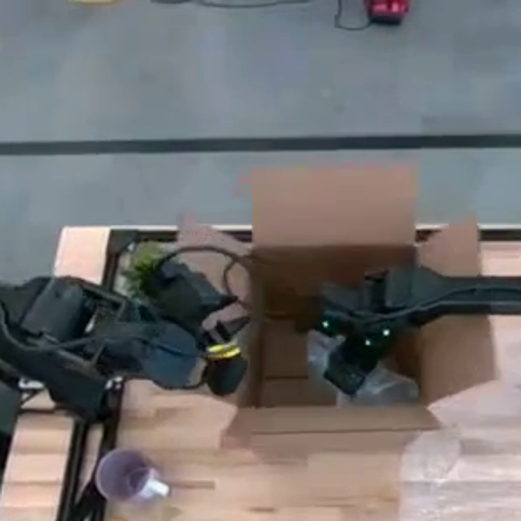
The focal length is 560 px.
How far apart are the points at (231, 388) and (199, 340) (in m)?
0.067
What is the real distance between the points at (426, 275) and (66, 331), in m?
0.414
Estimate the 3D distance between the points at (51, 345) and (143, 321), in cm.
10.1
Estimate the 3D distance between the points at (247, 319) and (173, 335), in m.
0.184
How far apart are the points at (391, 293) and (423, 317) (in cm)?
5.4
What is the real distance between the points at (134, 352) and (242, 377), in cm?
15.0
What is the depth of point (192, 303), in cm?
60.5
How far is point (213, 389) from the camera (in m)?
0.651
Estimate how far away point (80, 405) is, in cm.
89.1
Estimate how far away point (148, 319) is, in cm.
61.6
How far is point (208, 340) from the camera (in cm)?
65.5
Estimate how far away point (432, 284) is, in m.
0.699
